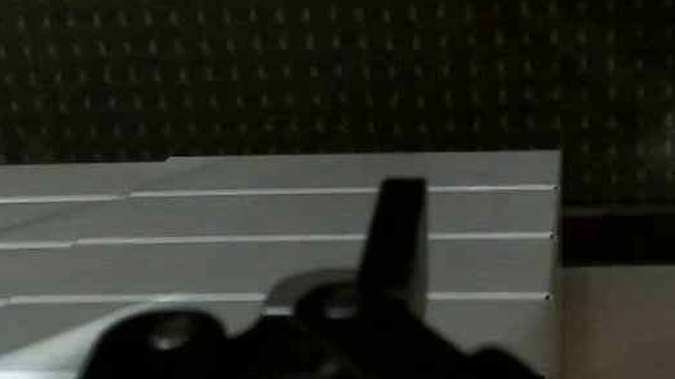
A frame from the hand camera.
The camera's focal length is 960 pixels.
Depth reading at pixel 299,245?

Approx. 597 millimetres.

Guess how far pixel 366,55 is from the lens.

Approx. 869 millimetres.

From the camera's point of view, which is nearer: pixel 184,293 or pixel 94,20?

Pixel 184,293.

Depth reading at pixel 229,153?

Approx. 947 millimetres.

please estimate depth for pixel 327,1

Approx. 859 millimetres.

